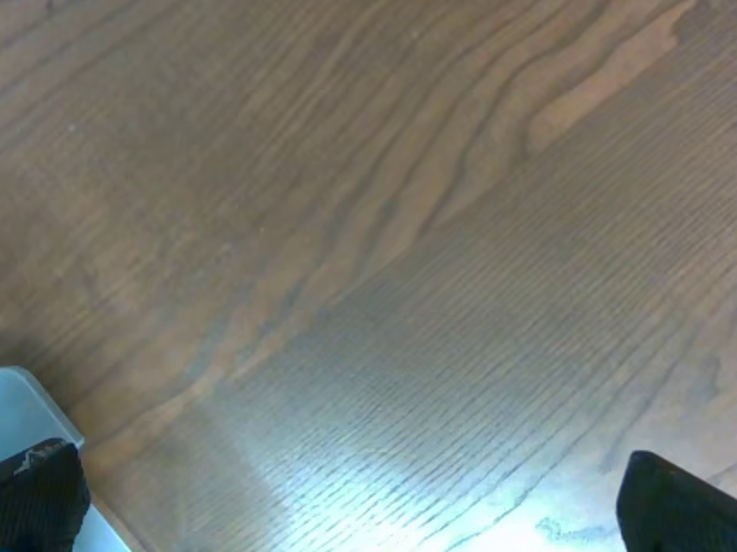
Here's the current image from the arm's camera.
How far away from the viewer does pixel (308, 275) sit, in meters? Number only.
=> 0.326
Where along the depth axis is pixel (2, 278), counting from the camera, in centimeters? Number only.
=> 32.6
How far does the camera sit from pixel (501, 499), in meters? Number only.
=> 0.337
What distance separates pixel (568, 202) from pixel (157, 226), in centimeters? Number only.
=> 23.8
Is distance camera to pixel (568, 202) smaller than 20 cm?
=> No
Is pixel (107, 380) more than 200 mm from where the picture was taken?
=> Yes
